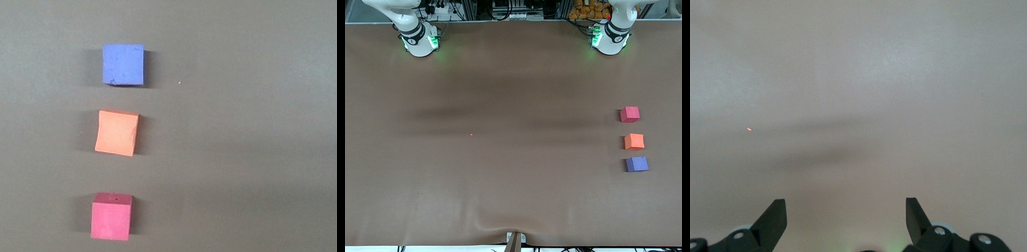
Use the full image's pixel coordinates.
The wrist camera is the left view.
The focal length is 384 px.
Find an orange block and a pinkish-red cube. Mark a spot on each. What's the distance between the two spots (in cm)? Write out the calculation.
Orange block: pixel (117, 134), depth ≈ 59.7 cm
Pinkish-red cube: pixel (111, 218), depth ≈ 60.5 cm
Gap across the image ≈ 13.4 cm
Depth gap = 60.5 − 59.7 = 0.8 cm
Total distance = √(gap across the image² + depth gap²) = √(13.4² + 0.8²) = 13.4 cm
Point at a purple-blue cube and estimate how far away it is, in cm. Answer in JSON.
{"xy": [123, 64], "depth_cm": 57.5}
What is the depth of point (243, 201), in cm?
65.9
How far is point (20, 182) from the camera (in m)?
0.66
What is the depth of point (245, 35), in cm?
62.6
